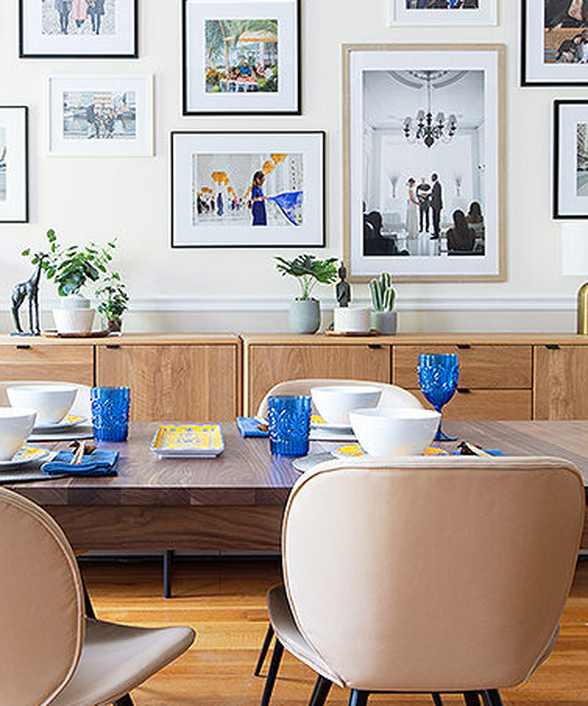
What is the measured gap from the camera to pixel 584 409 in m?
4.38

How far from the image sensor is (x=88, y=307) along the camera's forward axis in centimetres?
438

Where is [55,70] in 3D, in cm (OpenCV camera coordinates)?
(-94, -111, 476)

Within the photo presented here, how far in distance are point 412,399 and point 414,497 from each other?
1.40m

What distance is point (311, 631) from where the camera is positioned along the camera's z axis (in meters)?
1.71

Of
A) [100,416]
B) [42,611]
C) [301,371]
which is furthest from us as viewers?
[301,371]

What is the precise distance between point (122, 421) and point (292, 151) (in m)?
2.66

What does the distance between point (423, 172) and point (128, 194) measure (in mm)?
1179

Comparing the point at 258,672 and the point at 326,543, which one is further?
the point at 258,672

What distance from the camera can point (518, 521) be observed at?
161 centimetres

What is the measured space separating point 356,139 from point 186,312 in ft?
3.15

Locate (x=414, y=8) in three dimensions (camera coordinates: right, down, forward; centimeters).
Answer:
(47, -134, 485)

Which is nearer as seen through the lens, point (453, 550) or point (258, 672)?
point (453, 550)

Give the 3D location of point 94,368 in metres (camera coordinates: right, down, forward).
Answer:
(-0.72, 0.06, 4.28)

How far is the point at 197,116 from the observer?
4.81m

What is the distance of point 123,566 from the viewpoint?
14.8ft

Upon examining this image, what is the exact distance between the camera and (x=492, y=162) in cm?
488

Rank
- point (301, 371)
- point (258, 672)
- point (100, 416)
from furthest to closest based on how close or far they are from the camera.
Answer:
point (301, 371) → point (258, 672) → point (100, 416)

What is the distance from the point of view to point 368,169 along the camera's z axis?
4.86 m

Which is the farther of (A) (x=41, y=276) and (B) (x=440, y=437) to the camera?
(A) (x=41, y=276)

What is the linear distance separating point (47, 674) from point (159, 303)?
332cm

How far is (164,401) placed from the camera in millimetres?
4282

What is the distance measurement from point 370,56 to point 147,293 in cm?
128
